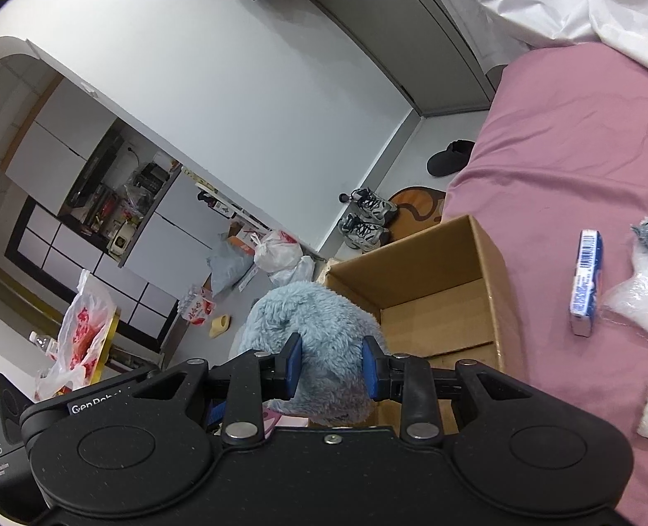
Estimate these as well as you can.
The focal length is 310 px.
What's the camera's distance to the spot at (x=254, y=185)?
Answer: Depth: 1119 mm.
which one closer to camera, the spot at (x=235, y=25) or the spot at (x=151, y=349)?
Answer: The spot at (x=235, y=25) is closer.
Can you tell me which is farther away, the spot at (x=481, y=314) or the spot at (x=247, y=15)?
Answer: That's the spot at (x=247, y=15).
